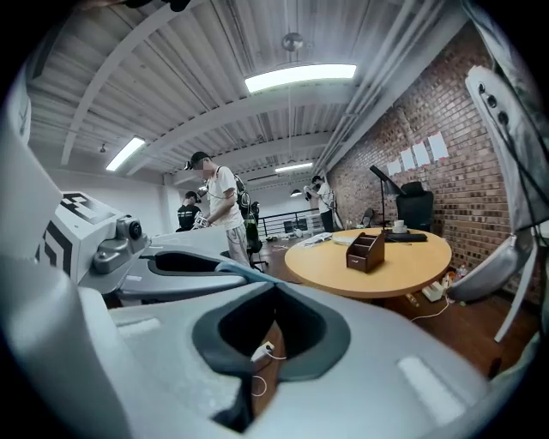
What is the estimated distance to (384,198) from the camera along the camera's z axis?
2058 mm

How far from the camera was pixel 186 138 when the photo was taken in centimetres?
189.0

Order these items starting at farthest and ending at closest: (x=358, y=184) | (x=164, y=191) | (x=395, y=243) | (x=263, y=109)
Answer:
(x=164, y=191)
(x=358, y=184)
(x=263, y=109)
(x=395, y=243)

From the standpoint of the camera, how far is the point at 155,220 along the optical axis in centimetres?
310.7

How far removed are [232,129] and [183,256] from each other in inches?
123.93

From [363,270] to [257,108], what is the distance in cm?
238.3

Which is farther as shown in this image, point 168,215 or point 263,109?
point 168,215

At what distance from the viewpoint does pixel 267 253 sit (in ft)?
11.262

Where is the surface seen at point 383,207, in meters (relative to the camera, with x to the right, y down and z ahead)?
(0.826, -0.082, 0.822)

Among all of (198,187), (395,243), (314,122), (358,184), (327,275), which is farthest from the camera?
(198,187)

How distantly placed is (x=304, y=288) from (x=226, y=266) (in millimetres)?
74

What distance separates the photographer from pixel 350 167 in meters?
3.120

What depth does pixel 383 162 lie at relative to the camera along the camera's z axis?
6.121ft

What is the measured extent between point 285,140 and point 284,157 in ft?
3.667

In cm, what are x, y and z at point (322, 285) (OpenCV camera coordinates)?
(16.4, 24.0, 41.7)

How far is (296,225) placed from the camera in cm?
481.4

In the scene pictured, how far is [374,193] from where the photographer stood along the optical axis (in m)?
2.342

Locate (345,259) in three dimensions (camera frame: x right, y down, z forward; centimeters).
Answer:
(34.3, 20.2, 58.2)

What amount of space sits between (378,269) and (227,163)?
3.847 metres

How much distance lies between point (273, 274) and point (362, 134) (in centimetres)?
339.8

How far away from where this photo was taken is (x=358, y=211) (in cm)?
312.7

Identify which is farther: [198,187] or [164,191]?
[198,187]

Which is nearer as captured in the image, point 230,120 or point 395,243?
point 395,243
